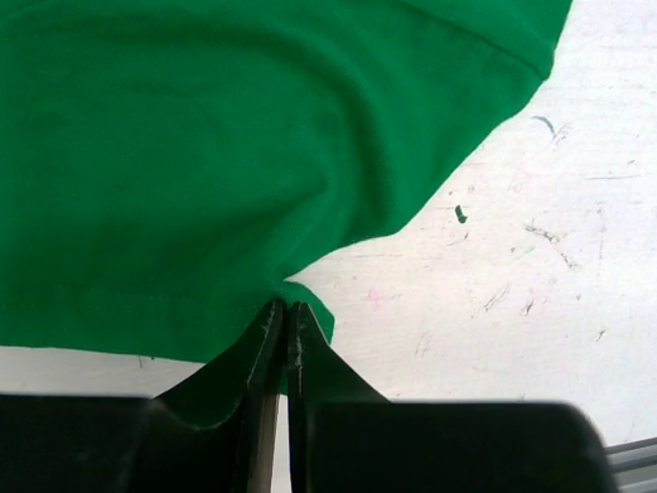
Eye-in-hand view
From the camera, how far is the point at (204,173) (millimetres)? About 156 mm.
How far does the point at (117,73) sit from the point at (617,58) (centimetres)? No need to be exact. About 17 cm.
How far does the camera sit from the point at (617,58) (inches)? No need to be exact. About 7 in.
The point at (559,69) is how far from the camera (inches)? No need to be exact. About 7 in.
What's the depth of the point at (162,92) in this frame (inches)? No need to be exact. About 6 in.
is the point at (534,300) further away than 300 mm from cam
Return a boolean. False
